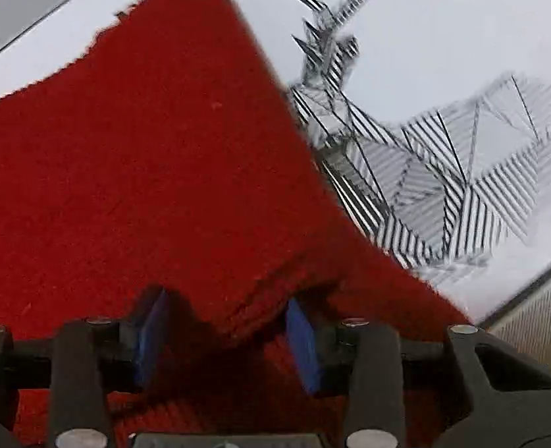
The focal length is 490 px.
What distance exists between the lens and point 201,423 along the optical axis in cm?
14.4

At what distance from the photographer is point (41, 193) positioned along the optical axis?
0.189 metres

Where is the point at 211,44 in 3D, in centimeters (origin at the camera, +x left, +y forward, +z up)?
(2.6, 19.6, 7.5)

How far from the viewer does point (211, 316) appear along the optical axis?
150 millimetres

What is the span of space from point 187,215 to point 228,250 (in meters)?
0.021

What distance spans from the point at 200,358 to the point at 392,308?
60mm

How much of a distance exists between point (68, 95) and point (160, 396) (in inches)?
5.55

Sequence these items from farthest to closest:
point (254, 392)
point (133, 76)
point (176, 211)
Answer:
1. point (133, 76)
2. point (176, 211)
3. point (254, 392)

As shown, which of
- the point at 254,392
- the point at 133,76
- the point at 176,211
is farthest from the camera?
the point at 133,76

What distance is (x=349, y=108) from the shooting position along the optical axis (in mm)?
214

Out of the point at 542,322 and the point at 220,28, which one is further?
the point at 220,28

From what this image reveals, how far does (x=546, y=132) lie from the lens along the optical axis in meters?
0.186

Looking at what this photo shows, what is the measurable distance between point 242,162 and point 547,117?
0.442 feet

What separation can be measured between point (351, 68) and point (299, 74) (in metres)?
0.025

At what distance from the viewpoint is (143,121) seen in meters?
0.187

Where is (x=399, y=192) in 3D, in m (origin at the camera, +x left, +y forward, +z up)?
(-0.050, 0.194, 0.012)

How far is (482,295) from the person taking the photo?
17.1cm

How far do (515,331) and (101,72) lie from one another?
0.663ft

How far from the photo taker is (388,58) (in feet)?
0.717

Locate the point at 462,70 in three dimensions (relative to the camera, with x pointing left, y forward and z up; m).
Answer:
(-0.087, 0.207, 0.068)

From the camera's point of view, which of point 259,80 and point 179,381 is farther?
point 259,80

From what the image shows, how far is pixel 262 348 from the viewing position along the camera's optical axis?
0.148 meters

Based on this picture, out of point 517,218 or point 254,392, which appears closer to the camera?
point 254,392
